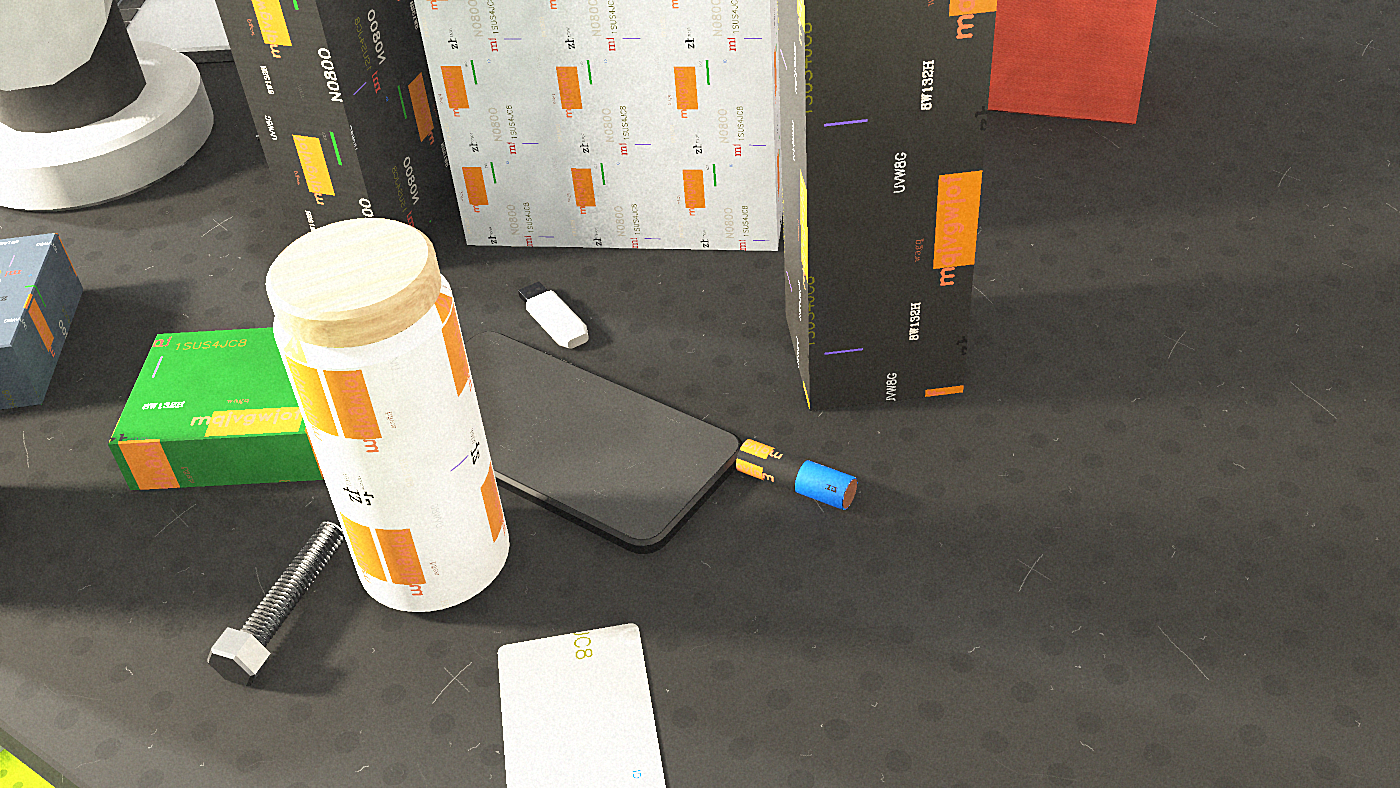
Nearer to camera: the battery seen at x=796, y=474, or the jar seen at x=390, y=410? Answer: I'd say the jar.
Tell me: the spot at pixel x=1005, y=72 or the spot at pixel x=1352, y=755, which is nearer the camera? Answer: The spot at pixel x=1352, y=755 is in front.
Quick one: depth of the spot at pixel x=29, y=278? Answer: Close to 0.655m.
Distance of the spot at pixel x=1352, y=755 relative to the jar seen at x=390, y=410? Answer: Estimated: 0.345m.
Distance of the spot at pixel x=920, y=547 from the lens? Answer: Roughly 0.541m.
